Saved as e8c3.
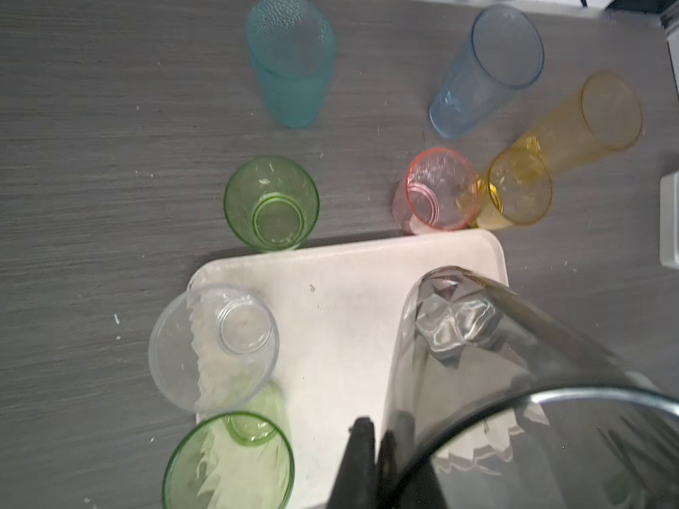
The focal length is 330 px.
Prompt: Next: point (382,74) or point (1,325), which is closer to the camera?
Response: point (1,325)

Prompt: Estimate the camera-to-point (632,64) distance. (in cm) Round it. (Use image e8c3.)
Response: 50

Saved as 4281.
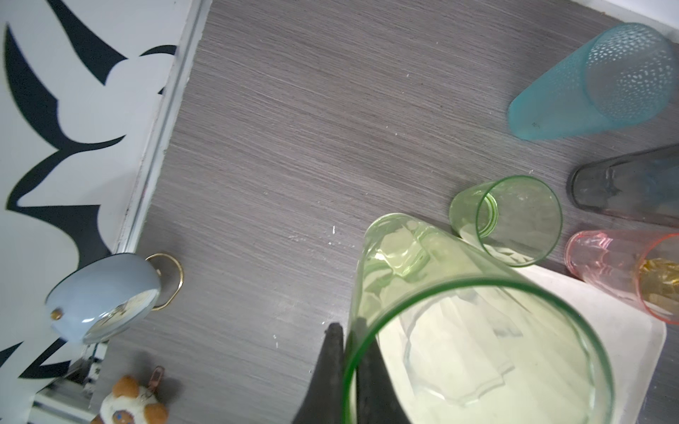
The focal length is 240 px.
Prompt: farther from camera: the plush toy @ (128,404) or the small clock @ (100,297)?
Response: plush toy

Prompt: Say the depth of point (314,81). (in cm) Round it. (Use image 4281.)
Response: 31

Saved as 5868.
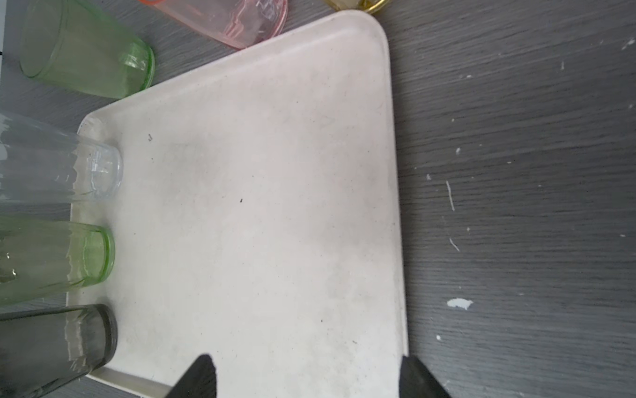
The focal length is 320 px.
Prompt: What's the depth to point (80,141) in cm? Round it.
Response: 30

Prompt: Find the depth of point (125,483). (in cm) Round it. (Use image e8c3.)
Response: 36

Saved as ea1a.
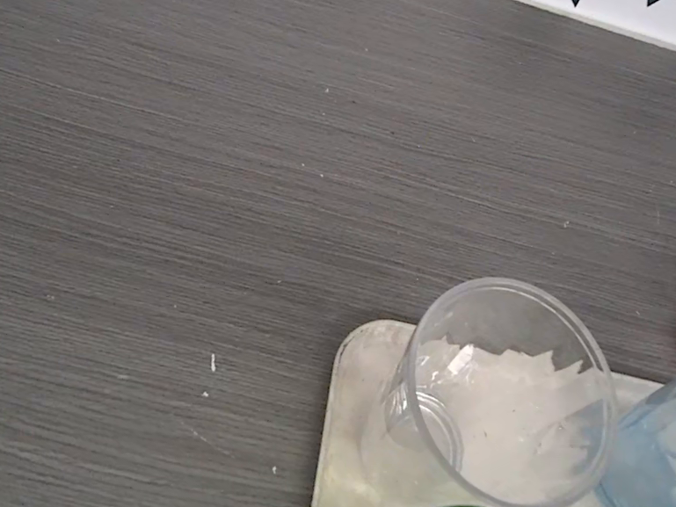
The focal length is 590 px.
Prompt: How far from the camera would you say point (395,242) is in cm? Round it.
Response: 40

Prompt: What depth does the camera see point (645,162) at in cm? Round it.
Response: 48

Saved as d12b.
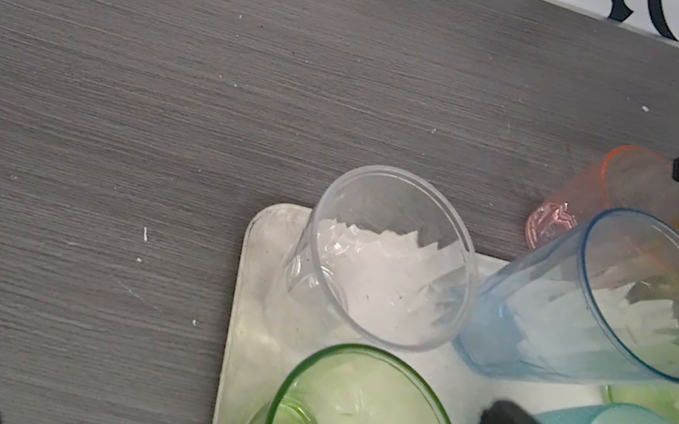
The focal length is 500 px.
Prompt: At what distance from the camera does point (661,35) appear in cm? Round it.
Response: 65

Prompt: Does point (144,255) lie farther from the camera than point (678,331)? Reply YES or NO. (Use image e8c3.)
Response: NO.

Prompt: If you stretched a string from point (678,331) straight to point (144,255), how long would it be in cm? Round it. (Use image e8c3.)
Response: 75

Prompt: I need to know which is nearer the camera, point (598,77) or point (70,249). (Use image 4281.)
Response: point (598,77)

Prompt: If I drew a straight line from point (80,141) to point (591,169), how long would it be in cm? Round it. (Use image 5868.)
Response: 40

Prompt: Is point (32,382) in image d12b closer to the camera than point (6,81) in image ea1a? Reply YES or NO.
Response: YES.

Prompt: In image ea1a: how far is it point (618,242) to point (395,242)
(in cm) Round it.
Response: 17

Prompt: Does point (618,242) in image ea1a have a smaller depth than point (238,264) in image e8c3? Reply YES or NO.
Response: NO.

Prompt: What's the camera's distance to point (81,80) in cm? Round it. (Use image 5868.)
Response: 28

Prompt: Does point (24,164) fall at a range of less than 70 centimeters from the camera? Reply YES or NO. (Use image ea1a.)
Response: YES.

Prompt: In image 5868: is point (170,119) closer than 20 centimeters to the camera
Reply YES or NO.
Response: NO.

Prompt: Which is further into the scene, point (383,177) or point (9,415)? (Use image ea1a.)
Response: point (383,177)

